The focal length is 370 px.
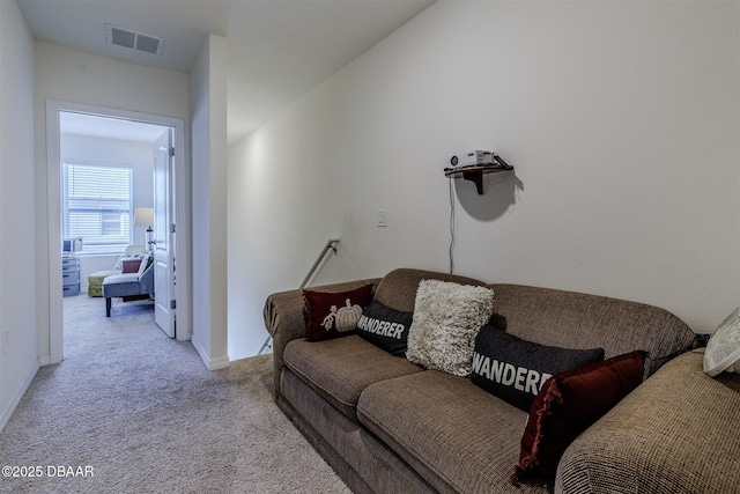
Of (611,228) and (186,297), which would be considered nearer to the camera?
(611,228)

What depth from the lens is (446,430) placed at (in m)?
1.21

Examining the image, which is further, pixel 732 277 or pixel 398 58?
pixel 398 58

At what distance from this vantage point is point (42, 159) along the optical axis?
9.45 feet

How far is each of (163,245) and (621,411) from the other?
13.2 feet

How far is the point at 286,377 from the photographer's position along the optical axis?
2178mm

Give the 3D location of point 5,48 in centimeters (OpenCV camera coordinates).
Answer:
(-203, -111, 208)

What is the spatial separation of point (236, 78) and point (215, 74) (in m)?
0.81

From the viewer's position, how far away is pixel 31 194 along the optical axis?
2.71 m

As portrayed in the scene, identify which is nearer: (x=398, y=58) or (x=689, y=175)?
(x=689, y=175)

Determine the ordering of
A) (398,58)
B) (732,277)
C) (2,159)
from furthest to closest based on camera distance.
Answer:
(398,58) > (2,159) > (732,277)

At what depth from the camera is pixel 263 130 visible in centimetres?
507

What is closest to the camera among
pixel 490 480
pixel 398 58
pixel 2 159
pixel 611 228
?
pixel 490 480

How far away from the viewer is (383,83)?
288 cm

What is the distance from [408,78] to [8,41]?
7.88ft

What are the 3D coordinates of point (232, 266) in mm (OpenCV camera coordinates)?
(-2246, 322, 6125)

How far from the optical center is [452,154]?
7.46 ft

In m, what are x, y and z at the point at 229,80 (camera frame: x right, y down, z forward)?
(-1.37, -1.62, 3.64)

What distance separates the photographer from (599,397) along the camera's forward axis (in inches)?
39.8

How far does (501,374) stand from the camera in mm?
1467

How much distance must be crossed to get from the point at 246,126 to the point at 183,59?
201cm

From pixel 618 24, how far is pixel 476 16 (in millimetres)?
814

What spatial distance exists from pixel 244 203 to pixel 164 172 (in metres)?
2.00
